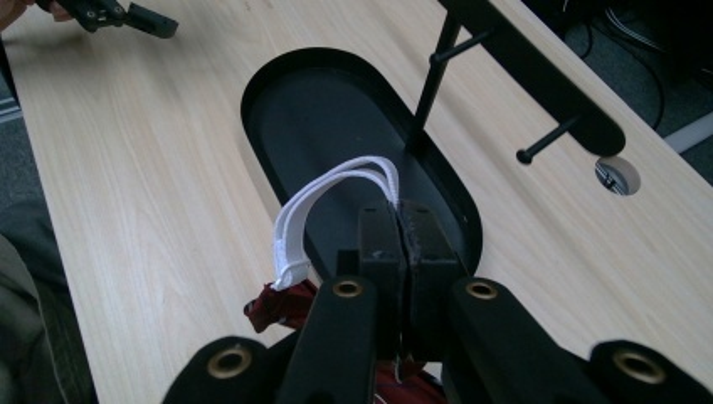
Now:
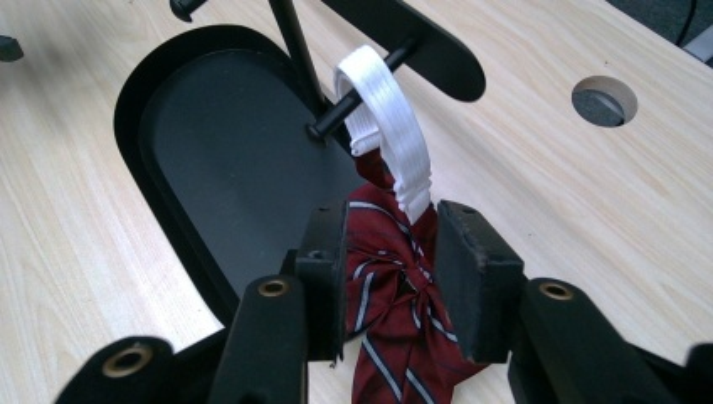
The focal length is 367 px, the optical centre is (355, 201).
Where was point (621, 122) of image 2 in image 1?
[625, 192]
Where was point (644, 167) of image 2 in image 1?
[642, 229]
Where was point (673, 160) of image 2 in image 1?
[662, 228]
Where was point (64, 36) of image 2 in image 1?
[186, 23]
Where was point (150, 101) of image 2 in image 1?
[261, 96]
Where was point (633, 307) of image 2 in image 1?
[625, 328]
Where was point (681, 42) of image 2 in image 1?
hidden
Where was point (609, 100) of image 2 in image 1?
[616, 174]
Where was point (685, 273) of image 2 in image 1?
[663, 310]
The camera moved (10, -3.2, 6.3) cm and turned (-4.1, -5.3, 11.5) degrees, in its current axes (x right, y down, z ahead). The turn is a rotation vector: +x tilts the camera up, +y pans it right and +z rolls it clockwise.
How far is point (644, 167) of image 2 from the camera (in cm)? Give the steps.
In image 1: (642, 229)
Lens distortion: small
Without the rotation = (642, 229) rotated by (4.1, 5.3, -11.5) degrees = (699, 138)
Parallax in x = 699 − 644 = 55 px
Pixels from centre = 699 − 355 = 344 px
Depth = (focal length × move right − pixels from centre × move ahead) / parallax = (367 × 10 − 344 × 6.3) / 55 = (3670 − 2167.2) / 55 = 1502.8 / 55 = 27.3 cm
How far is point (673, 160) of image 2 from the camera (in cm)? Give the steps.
In image 1: (662, 228)
Lens distortion: small
Without the rotation = (662, 228) rotated by (4.1, 5.3, -11.5) degrees = (722, 132)
Parallax in x = 722 − 673 = 49 px
Pixels from centre = 722 − 355 = 367 px
Depth = (focal length × move right − pixels from centre × move ahead) / parallax = (367 × 10 − 367 × 6.3) / 49 = (3670 − 2312.1) / 49 = 1357.9 / 49 = 27.7 cm
